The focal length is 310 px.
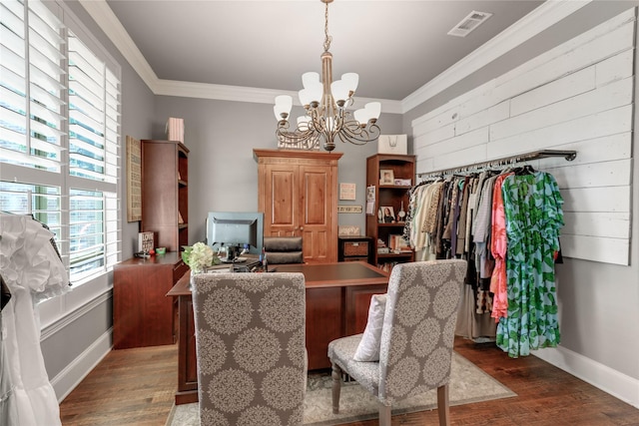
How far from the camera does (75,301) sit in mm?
2172

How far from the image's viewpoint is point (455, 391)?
2.14m

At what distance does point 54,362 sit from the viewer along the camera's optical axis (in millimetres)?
1947

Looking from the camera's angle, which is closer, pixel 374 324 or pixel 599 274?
pixel 374 324

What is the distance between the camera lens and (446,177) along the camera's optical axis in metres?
3.48

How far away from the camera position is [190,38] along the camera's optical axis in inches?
114

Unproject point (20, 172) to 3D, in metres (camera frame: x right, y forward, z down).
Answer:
(-1.59, 1.63, -0.22)

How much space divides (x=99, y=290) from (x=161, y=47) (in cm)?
237

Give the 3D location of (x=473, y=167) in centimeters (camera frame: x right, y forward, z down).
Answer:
(159, 316, -47)

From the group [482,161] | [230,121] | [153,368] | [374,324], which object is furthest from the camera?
[230,121]

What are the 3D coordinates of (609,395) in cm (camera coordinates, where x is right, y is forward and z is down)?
(197, 209, 124)

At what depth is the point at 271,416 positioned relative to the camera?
132 cm

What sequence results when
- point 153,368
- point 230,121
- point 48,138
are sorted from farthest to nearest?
point 230,121 > point 153,368 > point 48,138

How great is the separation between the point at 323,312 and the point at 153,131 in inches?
128

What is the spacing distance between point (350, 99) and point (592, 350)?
2555 mm

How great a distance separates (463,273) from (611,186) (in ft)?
4.69

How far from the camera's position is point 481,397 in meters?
2.07

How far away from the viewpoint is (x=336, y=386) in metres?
1.87

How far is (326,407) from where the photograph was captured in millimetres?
1943

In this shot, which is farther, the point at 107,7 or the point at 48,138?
the point at 107,7

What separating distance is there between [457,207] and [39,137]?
10.8 ft

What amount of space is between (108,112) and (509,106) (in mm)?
3625

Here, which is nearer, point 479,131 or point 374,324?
point 374,324
